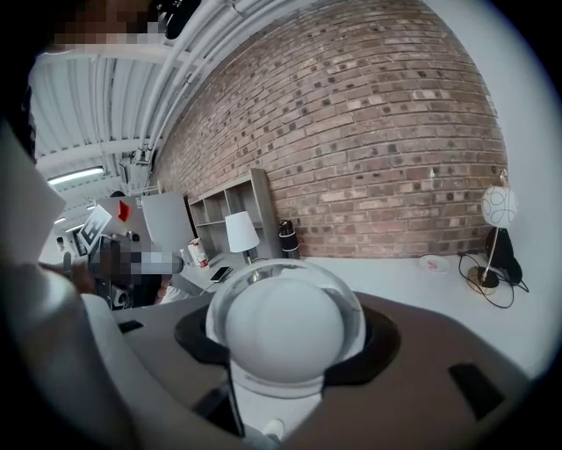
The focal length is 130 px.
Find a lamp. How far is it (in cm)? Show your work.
Position in the image: (242, 236)
Edge pixels: (229, 242), (257, 234)
Size in pixels = √((257 - 229)² + (242 - 234)²) = 29 px
Actual size ≈ 13.7 cm
Depth = focal length × actual size / size in pixels = 130 × 13.7 / 29 = 61.4 cm
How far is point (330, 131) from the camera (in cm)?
54.6
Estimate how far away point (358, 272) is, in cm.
55.1
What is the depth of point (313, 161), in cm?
63.4
